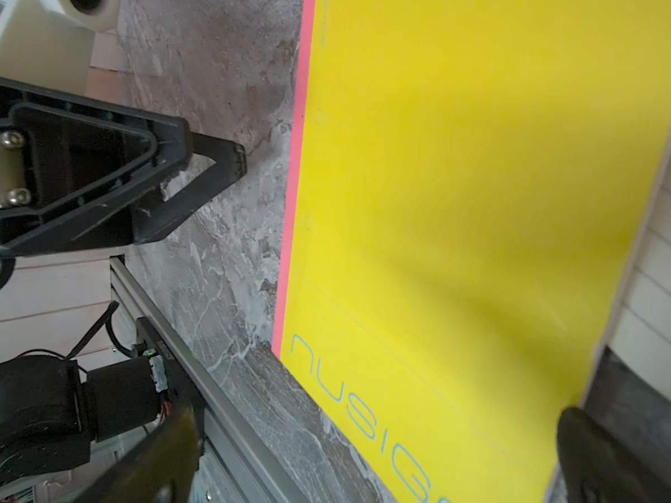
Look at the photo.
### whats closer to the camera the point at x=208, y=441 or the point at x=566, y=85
the point at x=566, y=85

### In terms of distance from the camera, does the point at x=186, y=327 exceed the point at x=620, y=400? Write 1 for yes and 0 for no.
1

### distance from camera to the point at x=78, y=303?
64.7 cm

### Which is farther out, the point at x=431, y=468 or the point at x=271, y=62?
the point at x=271, y=62

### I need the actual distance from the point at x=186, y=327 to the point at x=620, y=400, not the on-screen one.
36.6 cm

